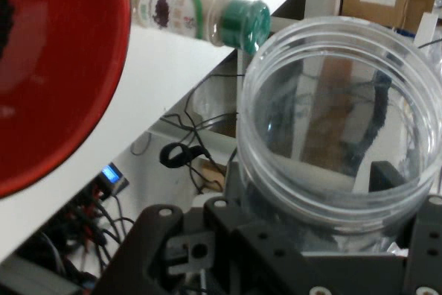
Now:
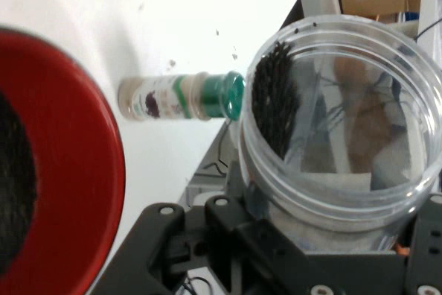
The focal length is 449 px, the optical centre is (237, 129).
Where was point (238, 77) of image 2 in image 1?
[265, 8]
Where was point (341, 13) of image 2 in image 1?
[341, 11]
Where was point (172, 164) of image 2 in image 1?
[156, 89]
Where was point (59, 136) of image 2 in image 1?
[60, 0]
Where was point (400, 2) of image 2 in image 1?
[398, 17]
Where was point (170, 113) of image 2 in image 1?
[181, 26]
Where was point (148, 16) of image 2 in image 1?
out of view
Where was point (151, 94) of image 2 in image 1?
out of view
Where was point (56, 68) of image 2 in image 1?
out of view
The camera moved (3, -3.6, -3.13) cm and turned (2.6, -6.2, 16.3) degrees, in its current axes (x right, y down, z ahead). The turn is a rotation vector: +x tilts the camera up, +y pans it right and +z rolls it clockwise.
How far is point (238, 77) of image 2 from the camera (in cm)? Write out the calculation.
Match in image 1: (265, 8)
Lens distortion: small
With the camera's turn undone = (265, 8) rotated by (-2.6, 6.2, -16.3) degrees = (281, 19)
Disparity in y = 19 - 77 = -58 px
Pixels from centre = 19 - 129 = -110 px
Depth = (focal length * move down - pixels from centre * move ahead) / disparity = (449 * (-3.6) - (-110) * (-3.13)) / (-58) = (-1616.4 - 344.3) / (-58) = -1960.7 / (-58) = 33.8 cm
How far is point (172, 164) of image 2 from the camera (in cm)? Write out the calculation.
Match in image 1: (156, 89)
Lens distortion: small
With the camera's turn undone = (156, 89) rotated by (-2.6, 6.2, -16.3) degrees = (200, 127)
Disparity in y = 127 - 164 = -37 px
Pixels from centre = 127 - 129 = -2 px
Depth = (focal length * move down - pixels from centre * move ahead) / disparity = (449 * (-3.6) - (-2) * (-3.13)) / (-37) = (-1616.4 - 6.26) / (-37) = -1622.66 / (-37) = 43.9 cm
